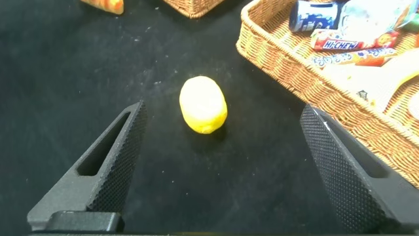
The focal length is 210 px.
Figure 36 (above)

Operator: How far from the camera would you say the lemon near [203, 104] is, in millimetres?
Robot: Around 271 mm.
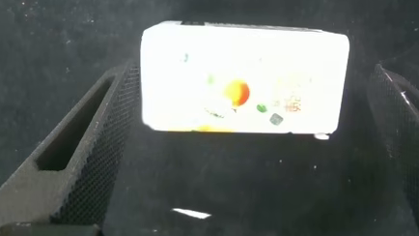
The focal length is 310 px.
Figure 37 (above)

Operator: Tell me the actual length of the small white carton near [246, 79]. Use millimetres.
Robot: It measures roughly 79 mm.
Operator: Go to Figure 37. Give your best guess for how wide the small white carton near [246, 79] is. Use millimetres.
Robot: Something like 42 mm.
